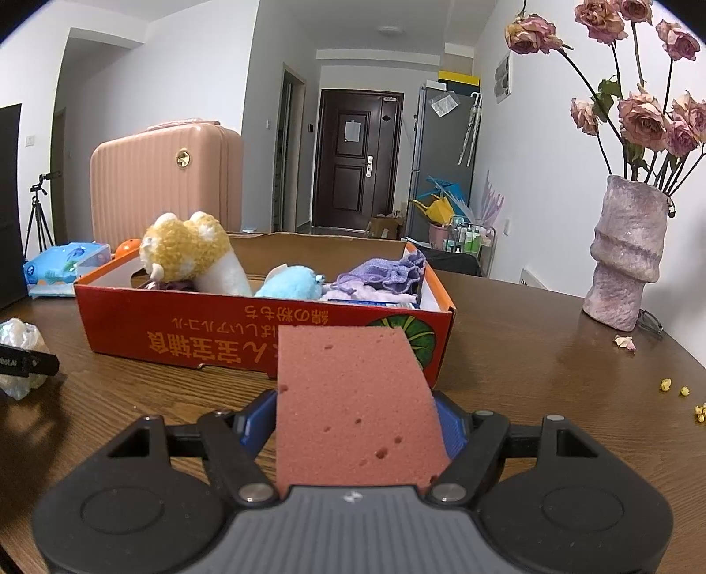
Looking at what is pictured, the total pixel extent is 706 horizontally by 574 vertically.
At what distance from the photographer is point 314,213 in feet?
15.577

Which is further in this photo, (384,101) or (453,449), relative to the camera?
(384,101)

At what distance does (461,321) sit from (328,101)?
15.767 ft

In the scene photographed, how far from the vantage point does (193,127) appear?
1.314 feet

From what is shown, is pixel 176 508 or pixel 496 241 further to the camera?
pixel 496 241

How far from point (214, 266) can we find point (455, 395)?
0.804 feet

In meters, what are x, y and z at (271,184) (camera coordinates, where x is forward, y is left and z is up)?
(3.217, 0.885, 1.435)

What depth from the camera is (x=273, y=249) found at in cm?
42.7

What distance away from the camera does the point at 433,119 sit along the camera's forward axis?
2459 millimetres

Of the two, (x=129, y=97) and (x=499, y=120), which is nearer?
(x=499, y=120)

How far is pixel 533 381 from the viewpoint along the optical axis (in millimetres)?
275

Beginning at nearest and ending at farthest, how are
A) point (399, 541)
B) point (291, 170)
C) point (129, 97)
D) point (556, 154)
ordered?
point (399, 541) → point (556, 154) → point (129, 97) → point (291, 170)

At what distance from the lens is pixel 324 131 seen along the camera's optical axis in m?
4.196

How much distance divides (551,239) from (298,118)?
353.4 cm

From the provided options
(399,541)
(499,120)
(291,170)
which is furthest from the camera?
(291,170)

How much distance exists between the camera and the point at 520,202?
1.453 m

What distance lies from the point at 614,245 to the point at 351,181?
452.2 centimetres

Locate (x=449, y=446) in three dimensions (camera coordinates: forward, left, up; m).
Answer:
(0.105, -0.033, -0.044)

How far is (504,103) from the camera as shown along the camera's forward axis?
1.652 m

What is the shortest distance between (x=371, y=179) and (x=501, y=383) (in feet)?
15.203

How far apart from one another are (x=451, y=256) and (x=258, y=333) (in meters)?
1.045

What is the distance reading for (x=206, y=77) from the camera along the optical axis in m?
2.094

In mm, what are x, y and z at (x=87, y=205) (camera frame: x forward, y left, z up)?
(2751, 3161, 1346)
